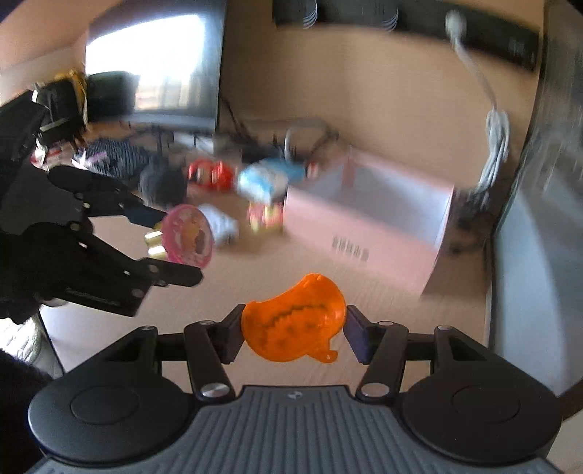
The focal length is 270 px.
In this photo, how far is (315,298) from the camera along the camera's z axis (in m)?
0.123

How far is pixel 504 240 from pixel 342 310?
0.318 metres

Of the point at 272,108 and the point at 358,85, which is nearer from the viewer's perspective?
the point at 358,85

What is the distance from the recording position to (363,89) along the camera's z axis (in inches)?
16.52

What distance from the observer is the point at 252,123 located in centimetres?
59.2

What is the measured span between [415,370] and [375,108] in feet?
1.391

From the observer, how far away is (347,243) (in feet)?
1.044

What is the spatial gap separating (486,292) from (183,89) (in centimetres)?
65.8

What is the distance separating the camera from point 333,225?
0.318 m

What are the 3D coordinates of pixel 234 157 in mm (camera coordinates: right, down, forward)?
(-138, -205, 575)

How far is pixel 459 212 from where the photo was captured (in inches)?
16.30

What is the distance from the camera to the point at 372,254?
306 millimetres

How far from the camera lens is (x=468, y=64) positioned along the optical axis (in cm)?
28.9

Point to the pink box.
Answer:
(372, 218)

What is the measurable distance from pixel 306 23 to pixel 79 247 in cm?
50.5

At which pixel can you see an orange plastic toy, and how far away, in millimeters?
(294, 323), 118 millimeters

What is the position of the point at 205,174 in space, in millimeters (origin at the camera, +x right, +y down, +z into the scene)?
(-157, -129, 441)

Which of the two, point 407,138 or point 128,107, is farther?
point 128,107

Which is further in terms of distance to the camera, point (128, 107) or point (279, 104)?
point (128, 107)
